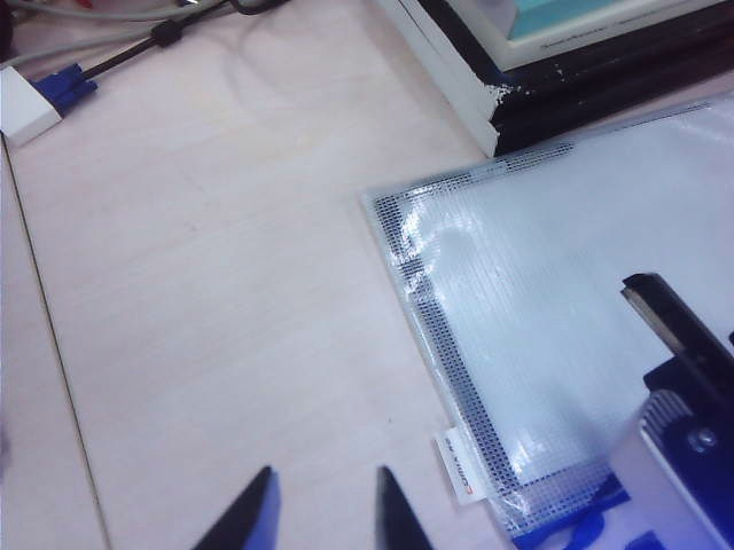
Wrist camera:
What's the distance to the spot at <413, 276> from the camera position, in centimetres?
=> Depth: 34.7 cm.
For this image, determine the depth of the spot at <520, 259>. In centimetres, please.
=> It's about 35.5 cm away.
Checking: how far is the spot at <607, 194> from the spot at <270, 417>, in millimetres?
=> About 282 mm.
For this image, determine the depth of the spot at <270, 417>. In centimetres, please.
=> 30.4 cm, roughly.
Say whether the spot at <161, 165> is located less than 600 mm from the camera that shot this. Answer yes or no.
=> yes
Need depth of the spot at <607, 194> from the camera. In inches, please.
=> Looks like 15.0 in.
